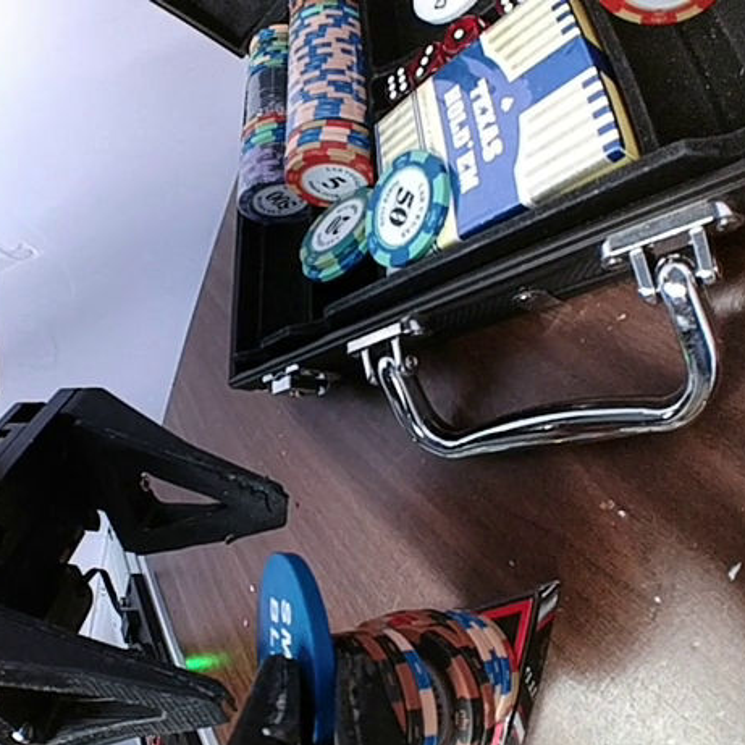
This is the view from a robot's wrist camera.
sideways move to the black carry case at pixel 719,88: Right 10 cm.
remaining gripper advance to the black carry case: 6 cm.
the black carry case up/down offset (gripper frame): Up 12 cm.
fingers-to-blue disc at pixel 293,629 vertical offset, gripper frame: Up 1 cm.
